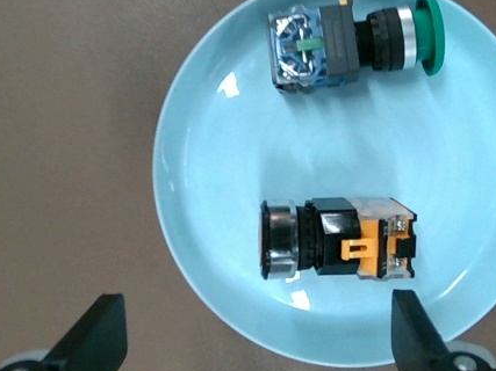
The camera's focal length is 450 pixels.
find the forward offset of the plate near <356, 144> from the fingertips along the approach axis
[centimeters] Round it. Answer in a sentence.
In the gripper's forward direction, the gap from the tips to the plate near <356, 144> measures 7 cm.
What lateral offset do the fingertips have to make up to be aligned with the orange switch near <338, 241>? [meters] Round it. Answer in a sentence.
Measured left/right from the fingertips, the orange switch near <338, 241> sits 0.03 m right.
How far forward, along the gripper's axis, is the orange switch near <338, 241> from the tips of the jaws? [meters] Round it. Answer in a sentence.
The approach-axis offset between the TCP and the orange switch near <338, 241> is 0.03 m.
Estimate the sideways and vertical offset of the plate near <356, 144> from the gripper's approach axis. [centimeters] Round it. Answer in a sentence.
The alignment correction needed for the plate near <356, 144> in the end effector's frame is 4 cm right and 5 cm up.
